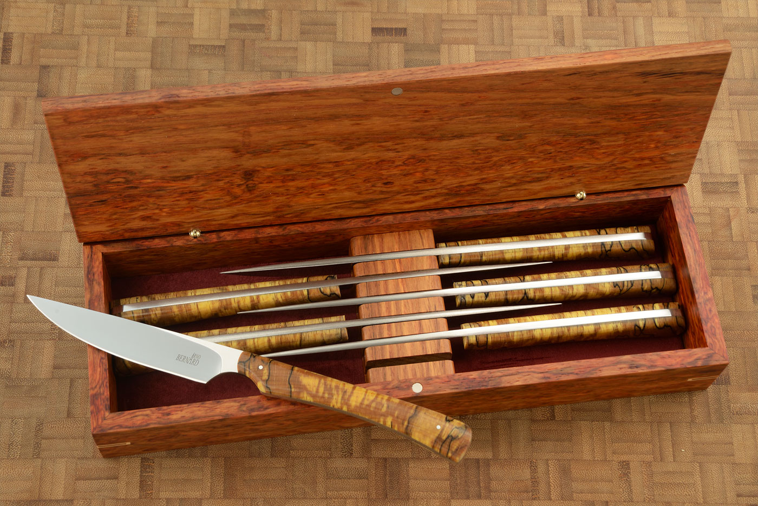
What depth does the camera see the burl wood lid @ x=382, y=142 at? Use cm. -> 58.5 cm.
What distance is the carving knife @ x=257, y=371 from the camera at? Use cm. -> 56.9 cm.
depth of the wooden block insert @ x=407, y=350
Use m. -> 0.595 m.
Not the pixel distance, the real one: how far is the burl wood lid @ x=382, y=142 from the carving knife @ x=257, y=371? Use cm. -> 12.4 cm.
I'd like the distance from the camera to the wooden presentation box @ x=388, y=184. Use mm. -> 601 mm.
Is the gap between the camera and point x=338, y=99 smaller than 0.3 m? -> No.
